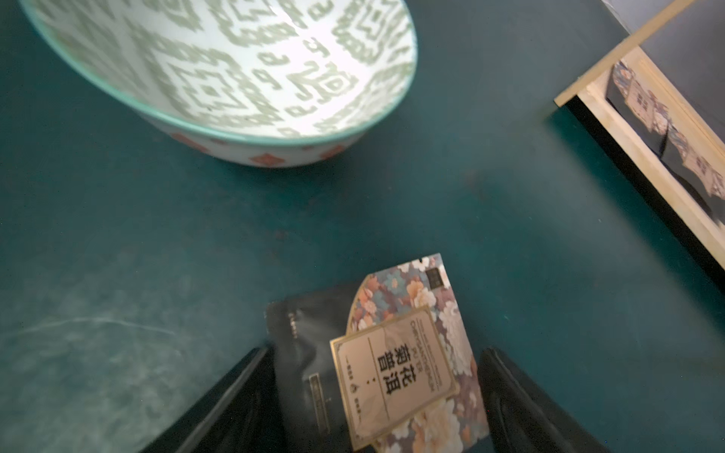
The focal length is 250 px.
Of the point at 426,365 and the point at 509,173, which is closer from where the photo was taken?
the point at 426,365

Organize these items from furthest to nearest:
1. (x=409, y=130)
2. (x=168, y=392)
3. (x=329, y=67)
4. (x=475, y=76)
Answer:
1. (x=475, y=76)
2. (x=409, y=130)
3. (x=329, y=67)
4. (x=168, y=392)

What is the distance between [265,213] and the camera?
0.120 m

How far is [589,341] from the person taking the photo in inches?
6.46

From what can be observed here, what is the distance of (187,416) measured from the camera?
0.207 feet

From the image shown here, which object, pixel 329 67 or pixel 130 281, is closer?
pixel 130 281

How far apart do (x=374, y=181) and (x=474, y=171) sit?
0.079 m

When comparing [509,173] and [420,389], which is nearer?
[420,389]

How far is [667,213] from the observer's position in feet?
0.841

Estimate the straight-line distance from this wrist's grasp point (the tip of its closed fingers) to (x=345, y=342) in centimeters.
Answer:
1.7

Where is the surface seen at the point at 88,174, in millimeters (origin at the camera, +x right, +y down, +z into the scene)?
(-113, -17, 101)

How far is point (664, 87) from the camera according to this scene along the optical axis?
30.6 cm

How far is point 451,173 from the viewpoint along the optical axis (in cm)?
17.2

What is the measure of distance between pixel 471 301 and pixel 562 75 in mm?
288

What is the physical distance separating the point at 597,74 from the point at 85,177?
35.4cm

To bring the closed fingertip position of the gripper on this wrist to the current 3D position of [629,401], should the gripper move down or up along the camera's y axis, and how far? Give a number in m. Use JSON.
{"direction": "down", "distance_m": 0.056}

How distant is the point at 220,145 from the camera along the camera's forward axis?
0.257ft

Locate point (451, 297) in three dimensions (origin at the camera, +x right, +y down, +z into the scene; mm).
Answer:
(44, 39, 137)

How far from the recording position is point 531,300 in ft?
0.521

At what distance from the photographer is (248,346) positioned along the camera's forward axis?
10.0 centimetres

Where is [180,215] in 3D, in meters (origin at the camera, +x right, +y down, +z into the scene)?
(-0.081, -0.002, 0.108)

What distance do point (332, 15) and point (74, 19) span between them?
0.111 meters

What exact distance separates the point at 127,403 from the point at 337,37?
17.9cm

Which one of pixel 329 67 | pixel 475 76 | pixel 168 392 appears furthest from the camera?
pixel 475 76

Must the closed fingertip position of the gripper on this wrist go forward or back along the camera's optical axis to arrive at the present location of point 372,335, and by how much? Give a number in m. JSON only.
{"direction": "forward", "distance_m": 0.018}

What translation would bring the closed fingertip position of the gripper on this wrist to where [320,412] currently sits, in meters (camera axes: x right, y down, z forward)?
(-0.020, 0.018, 0.002)
